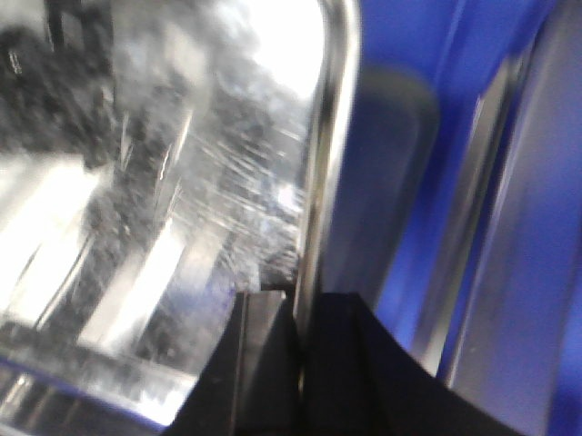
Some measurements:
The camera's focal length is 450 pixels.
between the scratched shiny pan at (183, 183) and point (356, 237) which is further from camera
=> point (356, 237)
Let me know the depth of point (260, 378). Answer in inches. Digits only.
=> 3.3
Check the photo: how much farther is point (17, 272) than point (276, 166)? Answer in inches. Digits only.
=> 2.0
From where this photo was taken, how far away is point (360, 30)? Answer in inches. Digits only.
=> 9.5
